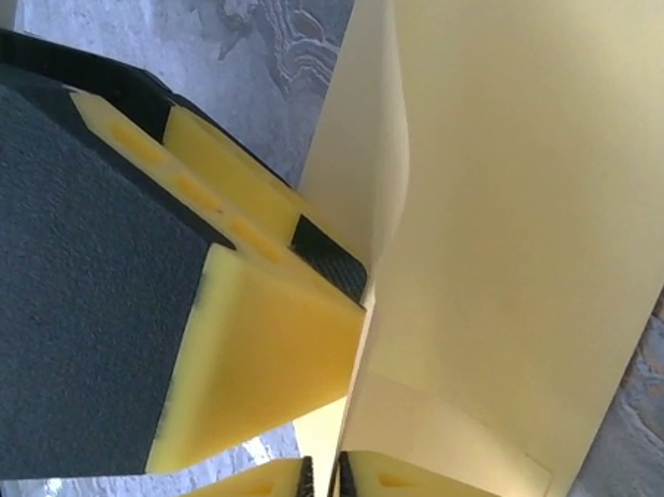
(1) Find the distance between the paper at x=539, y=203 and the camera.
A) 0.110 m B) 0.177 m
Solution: A
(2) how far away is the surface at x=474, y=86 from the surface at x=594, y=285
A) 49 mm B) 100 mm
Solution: A
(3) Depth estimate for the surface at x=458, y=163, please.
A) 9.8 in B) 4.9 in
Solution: B
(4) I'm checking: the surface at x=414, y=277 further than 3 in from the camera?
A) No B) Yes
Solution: B
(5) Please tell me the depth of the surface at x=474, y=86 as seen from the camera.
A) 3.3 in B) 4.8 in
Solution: B
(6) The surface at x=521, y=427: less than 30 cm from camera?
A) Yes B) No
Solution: A
